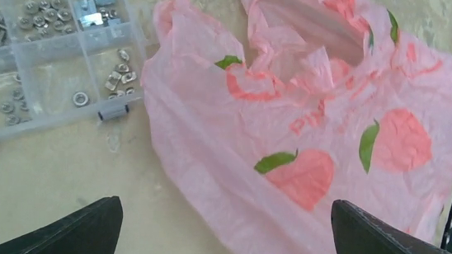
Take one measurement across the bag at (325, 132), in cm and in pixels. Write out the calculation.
Real size ≈ 33.8 cm
Opposite edges: (169, 0), (436, 225)
Apparent size = sqrt((436 - 169)^2 + (225 - 0)^2) = 349 px
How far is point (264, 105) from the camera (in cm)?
32.0
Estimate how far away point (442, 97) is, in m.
0.35
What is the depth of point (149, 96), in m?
0.26
